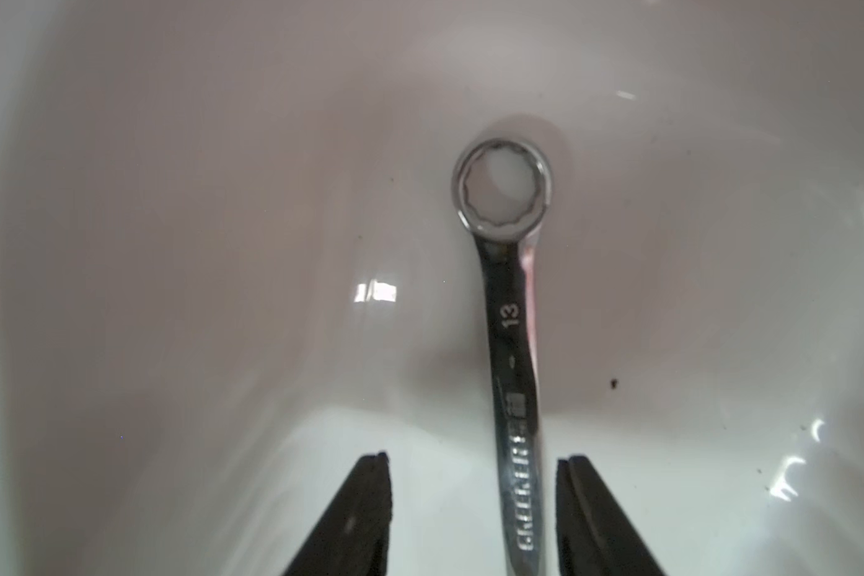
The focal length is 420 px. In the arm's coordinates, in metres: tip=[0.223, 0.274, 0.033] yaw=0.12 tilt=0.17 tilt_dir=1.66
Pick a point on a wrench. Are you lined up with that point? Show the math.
Wrench: at (511, 322)
Going straight down, the gripper lands at: (488, 406)
Gap right in the image ≈ 0.005 m
Gap up in the image ≈ 0.025 m
Image right, in the arm's axes = (cos(yaw), sin(yaw)) = (cos(0.12), sin(0.12)) = (0.993, 0.120)
Image up, in the arm's axes = (-sin(yaw), cos(yaw)) = (-0.120, 0.993)
Move = gap right × image right + gap up × image up = 0.005 × (0.993, 0.120) + 0.025 × (-0.120, 0.993) = (0.002, 0.025) m
Target = tip + move = (0.223, 0.274) + (0.002, 0.025) = (0.225, 0.299) m
Length of the move = √(0.002² + 0.025²) = 0.025 m
Lined up (within 0.02 m)? 0.025 ≥ 0.02, so no
